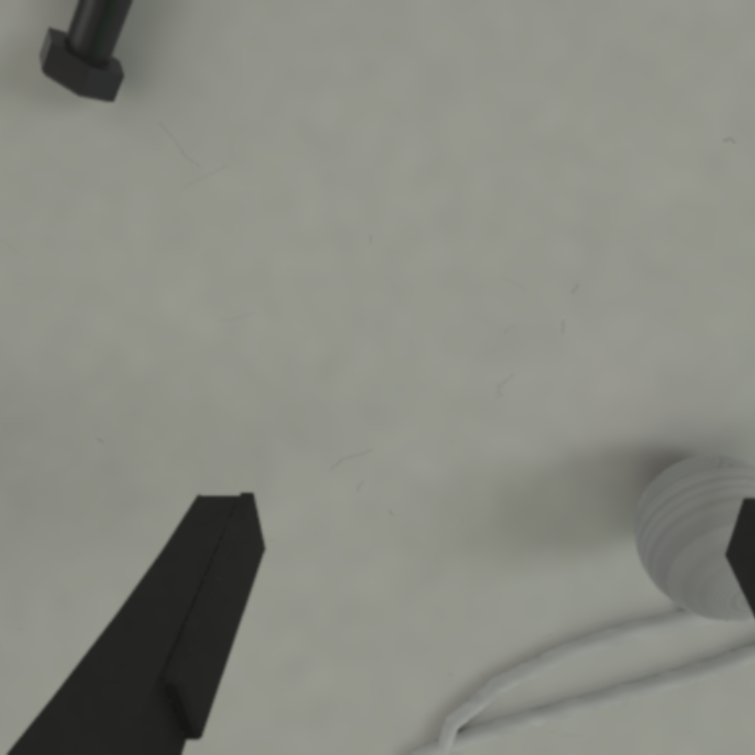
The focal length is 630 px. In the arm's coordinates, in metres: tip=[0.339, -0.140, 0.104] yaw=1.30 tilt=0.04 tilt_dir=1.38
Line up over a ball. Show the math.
Ball: at (699, 530)
Spot straight below the gripper: (471, 341)
Offset right in the picture: about 0.053 m
Offset up in the picture: about -0.035 m
Picture right, in the arm's axes = (cos(yaw), sin(yaw)) = (cos(1.30), sin(1.30)) = (0.267, 0.964)
Picture up, in the arm's axes = (-sin(yaw), cos(yaw)) = (-0.964, 0.267)
Move = offset right * picture right + offset up * picture up = 0.053 * (0.267, 0.964) + (-0.035) * (-0.964, 0.267) = (0.048, 0.042) m
Target = tip + move = (0.339, -0.140) + (0.048, 0.042) = (0.387, -0.098) m
Length of the move = sqrt(0.048^2 + 0.042^2) = 0.064 m
Lined up to begin with (within 0.02 m)? 0.064 >= 0.02, so no
